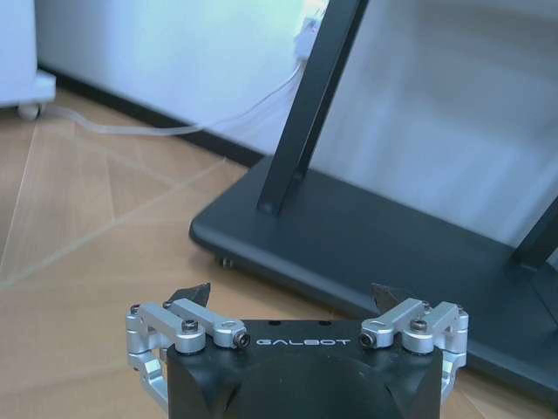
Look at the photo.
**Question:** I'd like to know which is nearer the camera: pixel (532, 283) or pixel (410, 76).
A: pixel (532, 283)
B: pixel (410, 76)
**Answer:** A

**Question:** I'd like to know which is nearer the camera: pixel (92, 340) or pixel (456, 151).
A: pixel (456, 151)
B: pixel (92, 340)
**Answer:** B

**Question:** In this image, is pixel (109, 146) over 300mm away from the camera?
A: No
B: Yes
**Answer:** B

